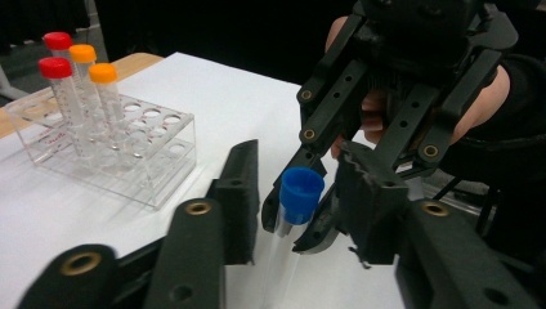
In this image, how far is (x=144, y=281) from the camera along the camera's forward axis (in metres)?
0.06

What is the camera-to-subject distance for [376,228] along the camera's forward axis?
75 mm

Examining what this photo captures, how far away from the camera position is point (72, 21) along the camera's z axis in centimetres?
211.1

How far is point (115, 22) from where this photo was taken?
128.7 cm

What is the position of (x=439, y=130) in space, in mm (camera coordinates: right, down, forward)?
(71, -10, 118)

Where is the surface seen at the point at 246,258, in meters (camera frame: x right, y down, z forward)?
(-0.008, 0.030, 0.081)

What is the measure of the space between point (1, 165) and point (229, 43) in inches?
34.20

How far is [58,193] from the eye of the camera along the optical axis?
28.0 centimetres

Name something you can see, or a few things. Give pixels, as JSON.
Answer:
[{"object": "clear plastic rack", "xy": [153, 179]}]

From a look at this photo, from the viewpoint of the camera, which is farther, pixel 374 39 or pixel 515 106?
pixel 515 106

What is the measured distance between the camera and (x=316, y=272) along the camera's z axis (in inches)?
9.96

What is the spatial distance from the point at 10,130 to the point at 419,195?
541mm

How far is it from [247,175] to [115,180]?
27.2 centimetres

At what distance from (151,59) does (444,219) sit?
25.25 inches

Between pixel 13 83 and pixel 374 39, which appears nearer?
pixel 374 39

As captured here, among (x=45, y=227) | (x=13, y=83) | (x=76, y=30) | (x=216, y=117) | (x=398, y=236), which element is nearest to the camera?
(x=398, y=236)

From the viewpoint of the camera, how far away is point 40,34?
6.357 ft

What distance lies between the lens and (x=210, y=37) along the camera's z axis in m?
1.09
